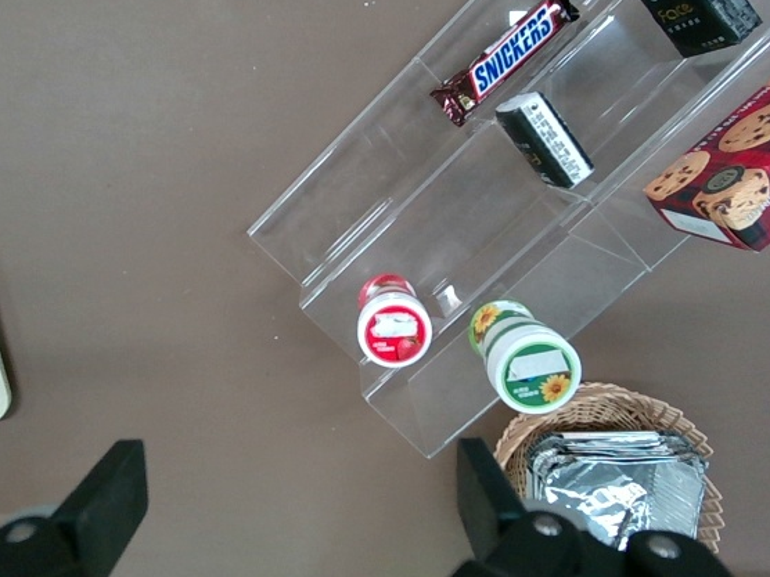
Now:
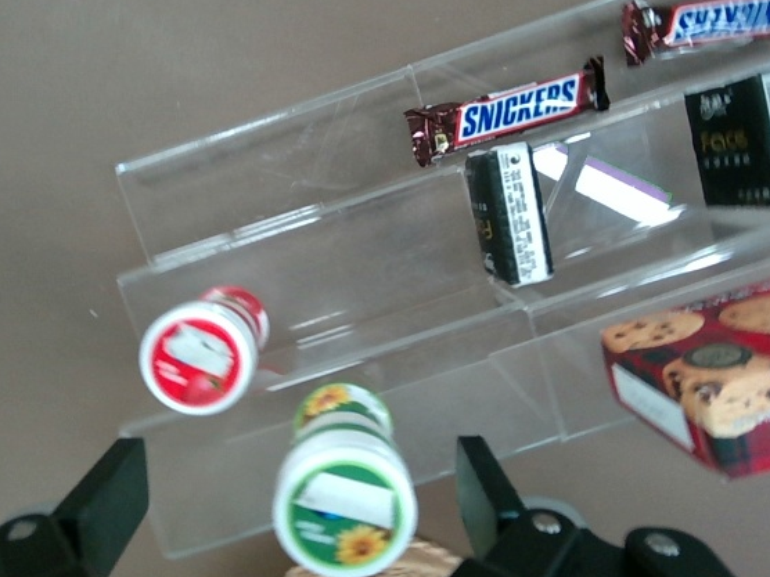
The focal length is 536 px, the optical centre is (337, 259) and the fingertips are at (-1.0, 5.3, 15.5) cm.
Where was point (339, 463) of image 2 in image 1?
[521, 348]
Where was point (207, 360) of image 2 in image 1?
[402, 329]
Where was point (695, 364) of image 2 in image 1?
[711, 191]
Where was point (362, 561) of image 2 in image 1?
[559, 395]
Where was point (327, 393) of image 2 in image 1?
[483, 314]
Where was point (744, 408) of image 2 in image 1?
[750, 205]
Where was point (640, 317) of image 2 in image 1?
[667, 168]
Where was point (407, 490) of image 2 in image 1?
[567, 344]
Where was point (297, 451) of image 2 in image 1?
[491, 355]
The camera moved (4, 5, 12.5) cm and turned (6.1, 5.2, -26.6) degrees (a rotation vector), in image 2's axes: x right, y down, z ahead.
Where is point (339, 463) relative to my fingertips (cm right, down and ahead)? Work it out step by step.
Match in image 1: (521, 348)
Lens distortion: small
Corrected for the turn = (521, 348) rotated by (-6.1, -5.2, 26.6) degrees = (402, 467)
Disparity in x = 402 - 339 = 63 px
Pixels from centre = 402 - 337 = 65 px
Depth = (focal length * move right - pixels from centre * move ahead) / disparity = (536 * 4 - 65 * 12.5) / 63 = (2144 - 812.5) / 63 = 1331.5 / 63 = 21.1 cm
Right of the camera = (x - centre x) * depth / focal length = (339 - 337) * 21.1 / 536 = 0.1 cm
Down from the camera = (y - centre y) * depth / focal length = (463 - 259) * 21.1 / 536 = 8.0 cm
Offset = (right, down, depth) - fingertips = (0.1, 8.0, 21.1) - (-1.0, 5.3, 15.5) = (1.1, 2.7, 5.6) cm
Would closing now pinch that exact spot? no
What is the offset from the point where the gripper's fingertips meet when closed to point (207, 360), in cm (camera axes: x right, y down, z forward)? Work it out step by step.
Match in image 1: (402, 329)
Lens distortion: small
Corrected for the turn = (402, 329) rotated by (-6.1, -5.2, 26.6) degrees = (304, 397)
Disparity in x = 304 - 207 = 97 px
Pixels from centre = 304 - 337 = -33 px
Depth = (focal length * move right - pixels from centre * move ahead) / disparity = (536 * 4 - (-33) * 12.5) / 97 = (2144 - (-412.5)) / 97 = 2556.5 / 97 = 26.4 cm
Right of the camera = (x - centre x) * depth / focal length = (207 - 337) * 26.4 / 536 = -6.4 cm
Down from the camera = (y - centre y) * depth / focal length = (360 - 259) * 26.4 / 536 = 5.0 cm
Offset = (right, down, depth) - fingertips = (-6.4, 5.0, 26.4) - (-1.0, 5.3, 15.5) = (-5.4, -0.3, 10.9) cm
Would closing now pinch that exact spot? no
